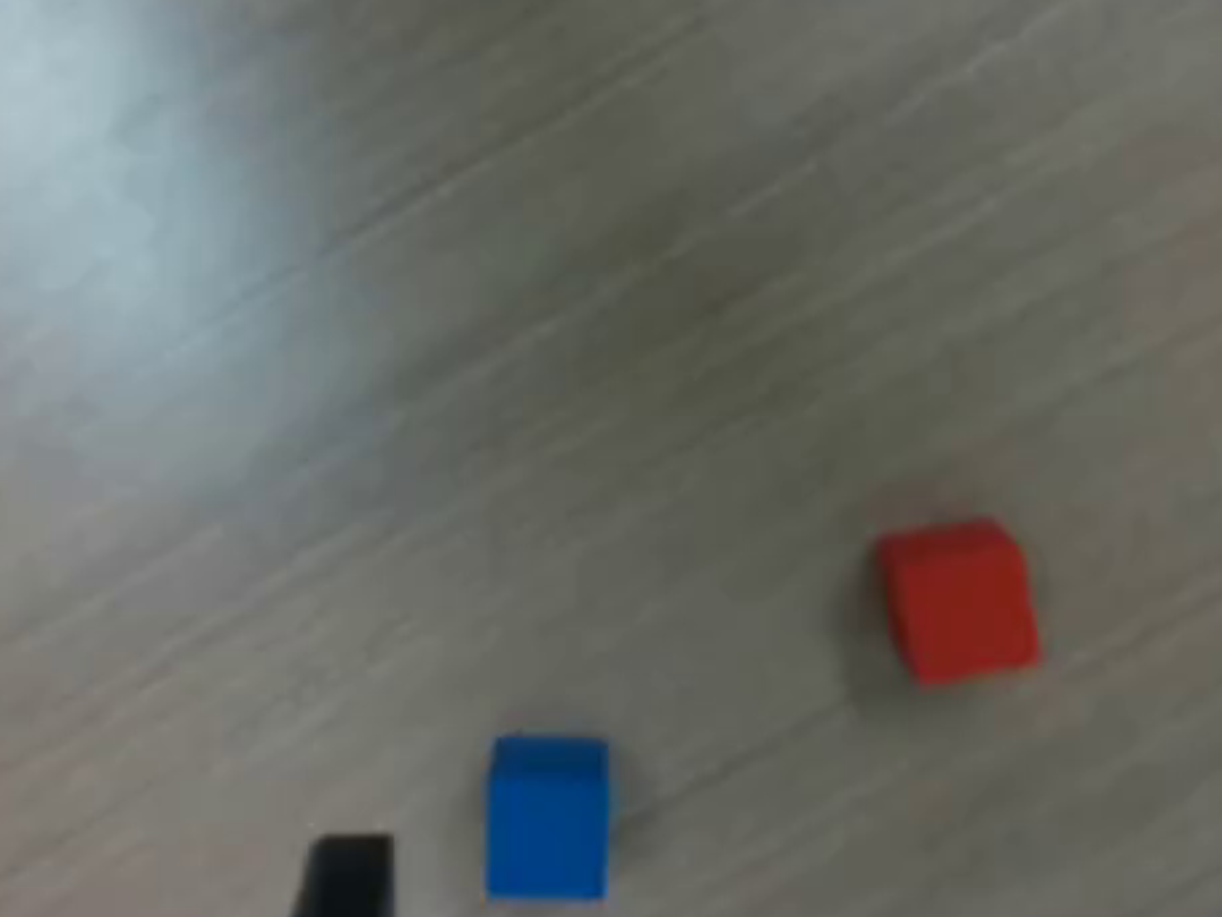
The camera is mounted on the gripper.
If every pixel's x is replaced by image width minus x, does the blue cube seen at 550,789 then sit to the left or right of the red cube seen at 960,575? Right
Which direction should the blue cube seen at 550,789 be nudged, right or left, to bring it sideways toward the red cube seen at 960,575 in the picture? Right
